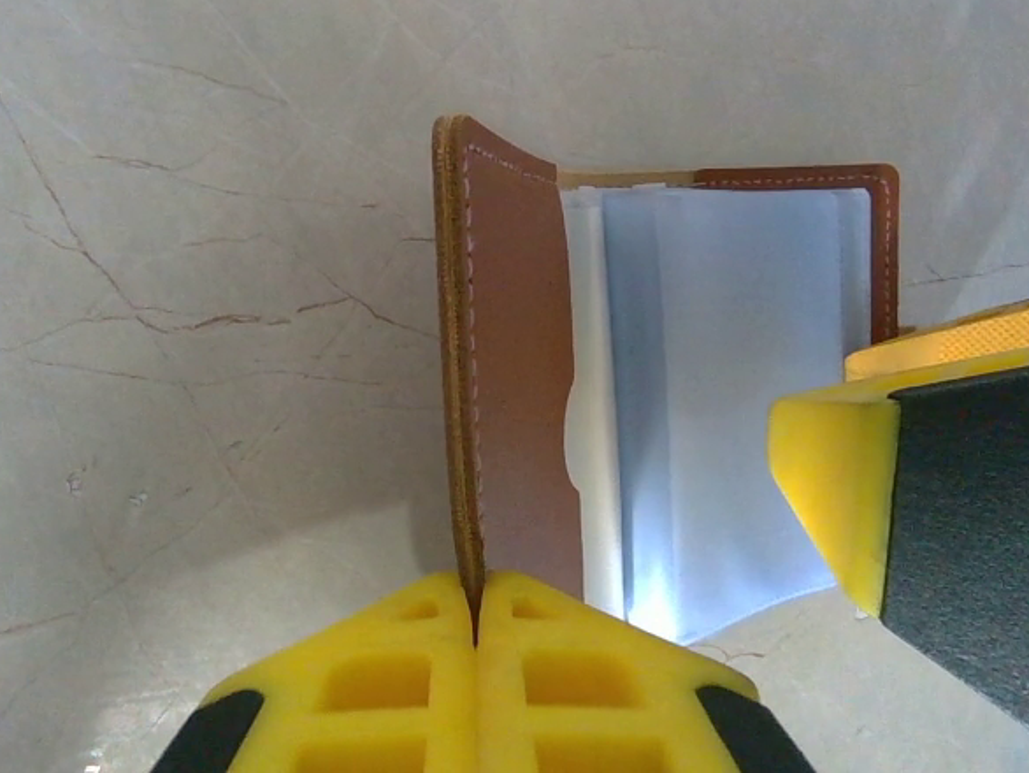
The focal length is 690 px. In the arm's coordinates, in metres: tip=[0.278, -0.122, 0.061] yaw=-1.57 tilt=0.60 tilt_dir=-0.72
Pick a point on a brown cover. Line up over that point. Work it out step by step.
Brown cover: at (515, 387)
Spot straight below the gripper: (379, 532)
Error right in the picture ≈ 0.017 m
Error up in the picture ≈ 0.029 m
Picture right, in the arm's axes = (cos(yaw), sin(yaw)) = (cos(-1.57), sin(-1.57)) = (0.001, -1.000)
Picture up, in the arm's axes = (-sin(yaw), cos(yaw)) = (1.000, 0.001)
Move = error right × picture right + error up × picture up = 0.017 × (0.001, -1.000) + 0.029 × (1.000, 0.001) = (0.029, -0.017) m
New position = tip + move = (0.278, -0.122) + (0.029, -0.017) = (0.307, -0.139) m
Length of the move = √(0.029² + (-0.017)²) = 0.034 m
Already lined up (within 0.02 m)? 0.034 ≥ 0.02, so no
